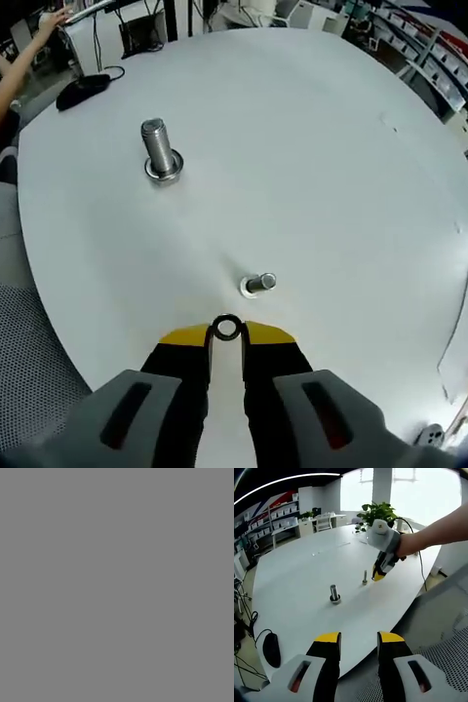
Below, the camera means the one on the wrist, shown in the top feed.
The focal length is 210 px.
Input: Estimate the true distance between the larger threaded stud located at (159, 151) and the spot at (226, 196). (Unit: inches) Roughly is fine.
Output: 3 in
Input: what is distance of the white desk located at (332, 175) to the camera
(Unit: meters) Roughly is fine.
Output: 0.21 m
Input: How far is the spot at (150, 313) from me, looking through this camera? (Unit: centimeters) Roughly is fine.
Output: 15 cm
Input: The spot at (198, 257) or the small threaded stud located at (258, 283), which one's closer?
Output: The small threaded stud located at (258, 283)
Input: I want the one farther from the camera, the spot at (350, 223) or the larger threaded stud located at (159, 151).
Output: The spot at (350, 223)
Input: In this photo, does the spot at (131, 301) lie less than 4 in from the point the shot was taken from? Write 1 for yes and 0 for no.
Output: 0
